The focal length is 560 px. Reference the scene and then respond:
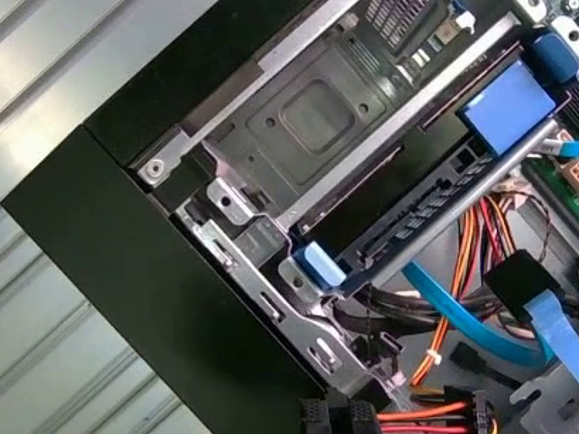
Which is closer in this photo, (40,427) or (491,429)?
(491,429)

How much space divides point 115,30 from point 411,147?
0.230 metres

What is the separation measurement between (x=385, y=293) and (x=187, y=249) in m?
0.135

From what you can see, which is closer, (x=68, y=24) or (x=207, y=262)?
(x=207, y=262)

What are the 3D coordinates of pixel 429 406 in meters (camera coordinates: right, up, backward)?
(0.045, -0.061, -0.179)

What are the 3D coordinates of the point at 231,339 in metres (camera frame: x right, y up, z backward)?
(-0.018, -0.038, -0.175)

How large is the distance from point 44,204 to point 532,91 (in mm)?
163

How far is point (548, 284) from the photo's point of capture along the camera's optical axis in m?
0.139

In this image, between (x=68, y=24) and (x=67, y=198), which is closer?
(x=67, y=198)

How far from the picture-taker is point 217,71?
6.71 inches

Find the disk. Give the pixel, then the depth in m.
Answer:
(421, 215), 0.197 m

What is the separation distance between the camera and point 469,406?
7.01 inches

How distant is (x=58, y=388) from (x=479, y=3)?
32.2 centimetres

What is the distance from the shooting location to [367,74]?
1.117 feet

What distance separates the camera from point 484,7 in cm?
20.7

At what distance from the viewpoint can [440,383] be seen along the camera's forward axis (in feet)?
1.154

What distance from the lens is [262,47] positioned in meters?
0.171

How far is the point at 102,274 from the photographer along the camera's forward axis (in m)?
0.174
